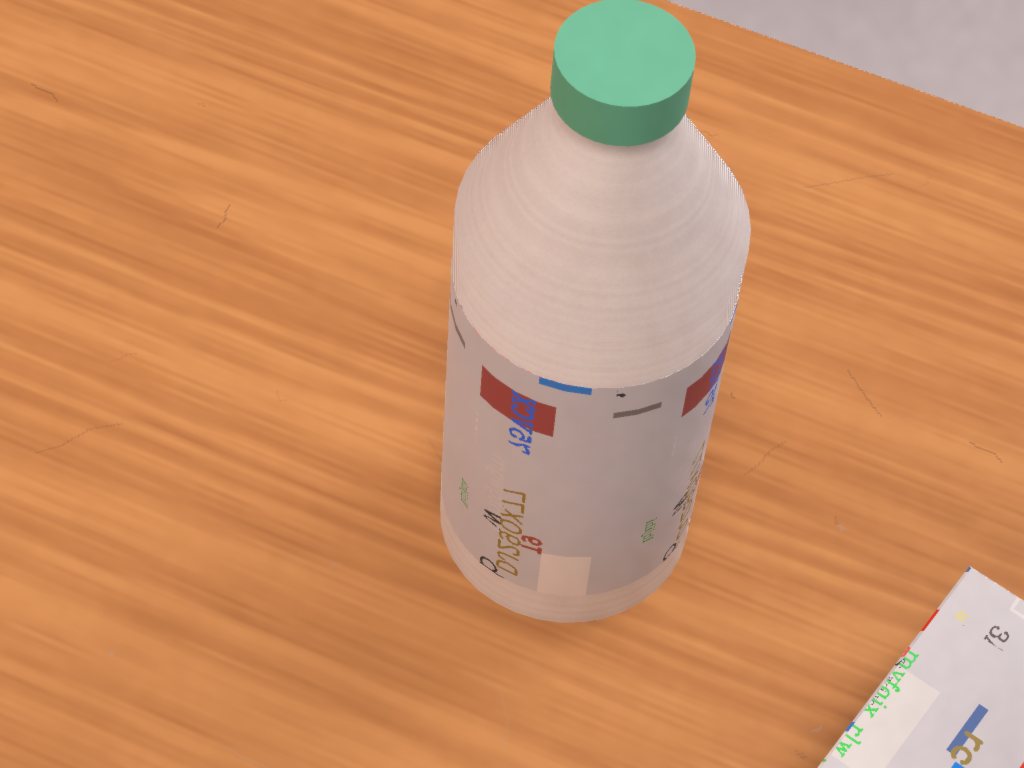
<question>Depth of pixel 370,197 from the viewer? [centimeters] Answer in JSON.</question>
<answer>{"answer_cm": 73.3}</answer>
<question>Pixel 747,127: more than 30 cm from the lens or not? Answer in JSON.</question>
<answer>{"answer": true}</answer>
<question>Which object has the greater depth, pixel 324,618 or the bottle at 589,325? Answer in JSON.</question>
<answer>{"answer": "pixel 324,618"}</answer>
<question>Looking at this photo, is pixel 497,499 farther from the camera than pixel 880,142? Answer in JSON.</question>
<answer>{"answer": false}</answer>
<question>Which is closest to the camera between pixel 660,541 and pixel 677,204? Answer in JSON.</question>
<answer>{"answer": "pixel 677,204"}</answer>
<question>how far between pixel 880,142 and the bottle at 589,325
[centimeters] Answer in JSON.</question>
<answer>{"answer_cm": 23.9}</answer>
